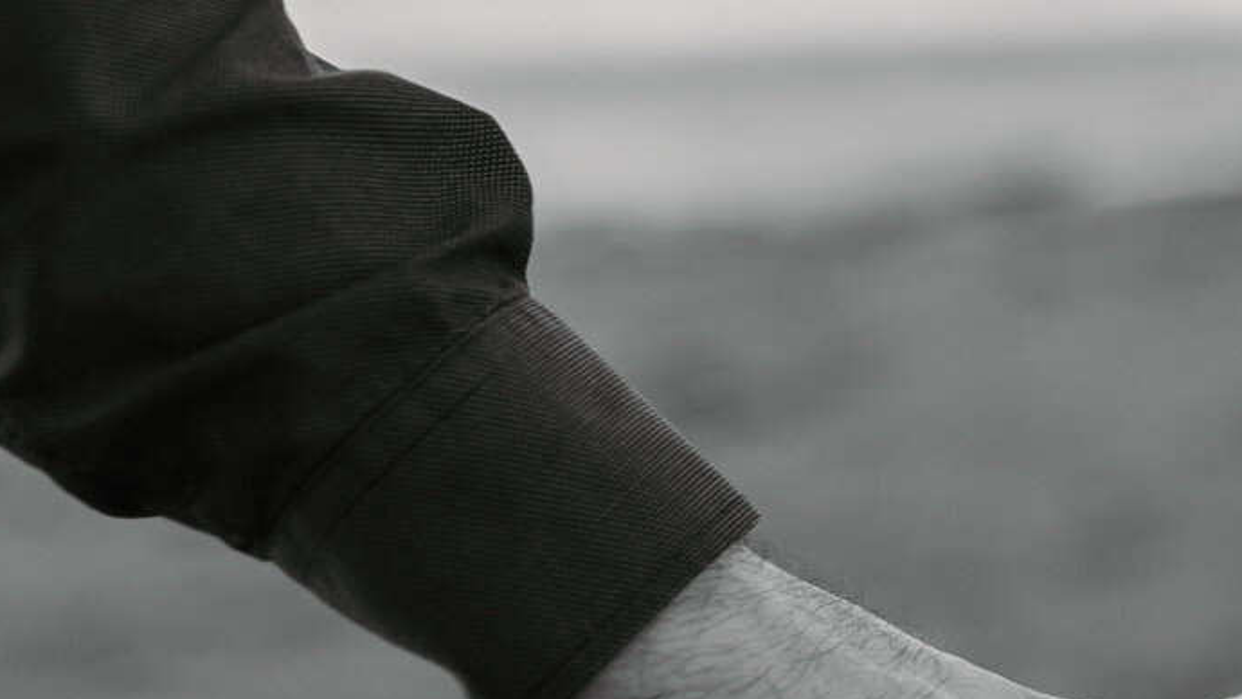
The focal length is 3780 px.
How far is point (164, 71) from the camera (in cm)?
77.8
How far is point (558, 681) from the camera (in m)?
0.79
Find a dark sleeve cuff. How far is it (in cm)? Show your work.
Pixel: (510, 519)
Endpoints: (272, 559), (717, 476)
Size in the image = √((717 - 272)² + (559 - 476)²) = 453 px
Actual size ≈ 9.5 cm
Distance = focal length · actual size / size in the image = 3780 · 9.5 / 453 = 79.3 cm
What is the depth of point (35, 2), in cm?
76.7
